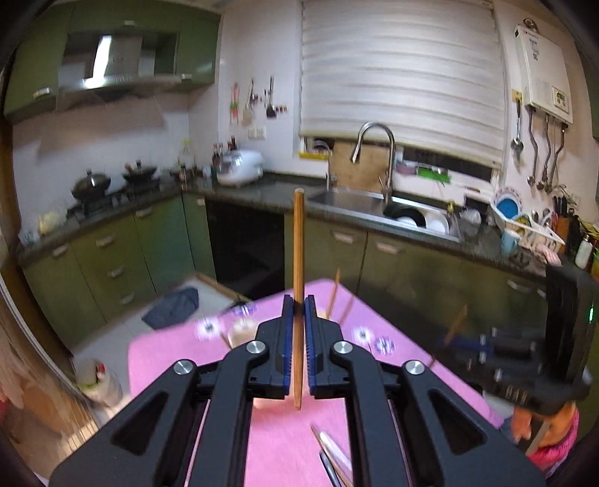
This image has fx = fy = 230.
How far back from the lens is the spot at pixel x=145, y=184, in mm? Approximately 1428 millimeters.
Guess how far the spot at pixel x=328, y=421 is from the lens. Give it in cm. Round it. Looks like 30 centimeters.
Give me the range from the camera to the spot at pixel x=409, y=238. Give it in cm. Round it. Approximately 81 centimeters.
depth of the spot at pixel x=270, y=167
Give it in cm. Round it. I'd say 170 centimeters.
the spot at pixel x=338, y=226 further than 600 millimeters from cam Yep.
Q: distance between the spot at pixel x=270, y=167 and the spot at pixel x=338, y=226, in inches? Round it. 38 inches or so.
